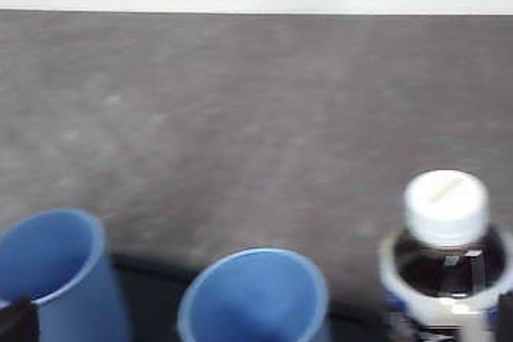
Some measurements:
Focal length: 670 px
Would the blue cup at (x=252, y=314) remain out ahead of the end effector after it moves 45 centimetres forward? No.
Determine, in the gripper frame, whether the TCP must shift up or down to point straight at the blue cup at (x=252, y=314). Down.
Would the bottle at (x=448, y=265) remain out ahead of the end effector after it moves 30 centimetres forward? No.
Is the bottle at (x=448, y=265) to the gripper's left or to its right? right
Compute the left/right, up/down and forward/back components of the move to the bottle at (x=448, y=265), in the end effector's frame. 7.5 centimetres right, 7.2 centimetres down and 13.9 centimetres forward.
